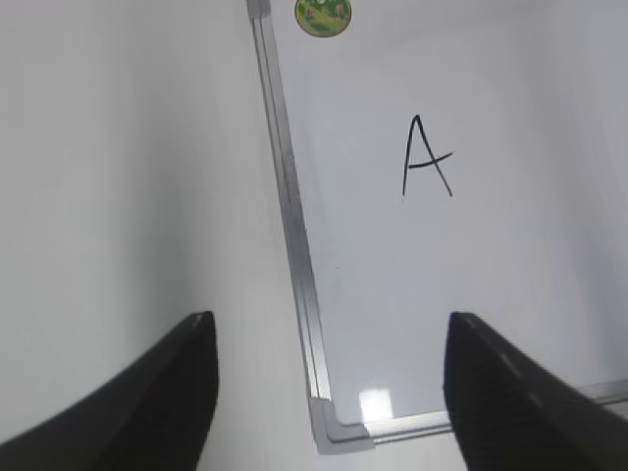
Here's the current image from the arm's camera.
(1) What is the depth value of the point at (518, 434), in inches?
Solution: Roughly 3 in
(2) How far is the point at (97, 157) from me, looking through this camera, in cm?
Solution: Roughly 44 cm
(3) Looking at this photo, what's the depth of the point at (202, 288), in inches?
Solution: Roughly 17 in
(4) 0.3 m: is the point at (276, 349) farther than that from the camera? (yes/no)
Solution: Yes
